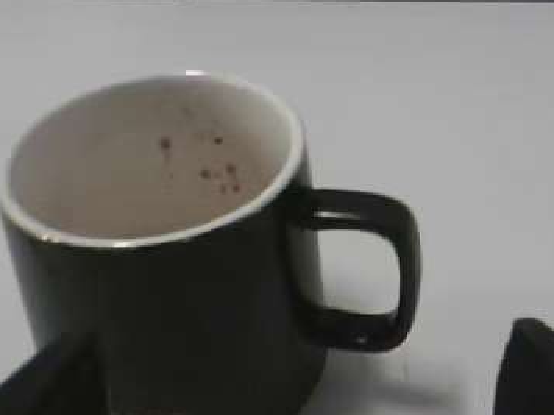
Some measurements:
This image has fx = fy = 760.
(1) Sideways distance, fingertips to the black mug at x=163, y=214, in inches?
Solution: Something like 1.8 in to the left.
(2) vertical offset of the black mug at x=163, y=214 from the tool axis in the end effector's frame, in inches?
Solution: Shift 1.2 in down.
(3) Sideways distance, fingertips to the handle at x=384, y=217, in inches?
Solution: Something like 0.9 in to the right.
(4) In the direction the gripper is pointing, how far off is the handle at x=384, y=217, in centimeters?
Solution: Approx. 8.6 cm.
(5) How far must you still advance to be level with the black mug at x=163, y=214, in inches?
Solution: I'd say 5.6 in.
